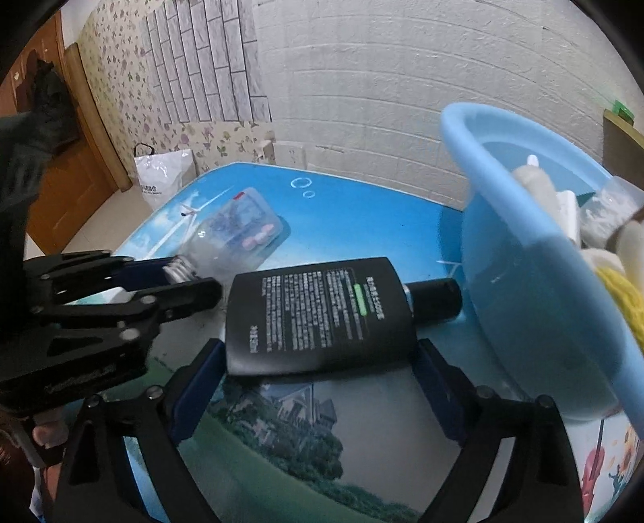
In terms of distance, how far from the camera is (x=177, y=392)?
0.069m

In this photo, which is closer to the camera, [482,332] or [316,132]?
[482,332]

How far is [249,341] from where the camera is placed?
104mm

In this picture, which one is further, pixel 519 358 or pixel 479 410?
pixel 519 358

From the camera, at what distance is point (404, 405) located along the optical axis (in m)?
0.103

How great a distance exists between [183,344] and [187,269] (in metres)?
0.046

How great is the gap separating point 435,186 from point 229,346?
0.647m

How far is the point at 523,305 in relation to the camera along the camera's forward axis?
68mm

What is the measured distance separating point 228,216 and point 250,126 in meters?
0.743

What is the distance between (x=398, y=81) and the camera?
414 mm

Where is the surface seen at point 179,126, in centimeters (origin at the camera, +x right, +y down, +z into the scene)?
(-62.1, -64.5, 82.5)

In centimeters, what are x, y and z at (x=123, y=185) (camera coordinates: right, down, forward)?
(-157.1, -69.6, 142.5)

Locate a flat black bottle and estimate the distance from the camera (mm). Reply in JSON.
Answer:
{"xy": [322, 313], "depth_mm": 112}

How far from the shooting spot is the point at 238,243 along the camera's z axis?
0.477 feet

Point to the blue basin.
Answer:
[535,305]

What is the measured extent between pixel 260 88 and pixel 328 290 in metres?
0.734

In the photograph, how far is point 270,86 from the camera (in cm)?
55.3

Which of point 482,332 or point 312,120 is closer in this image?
point 482,332

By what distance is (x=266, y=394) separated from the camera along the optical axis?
111 mm
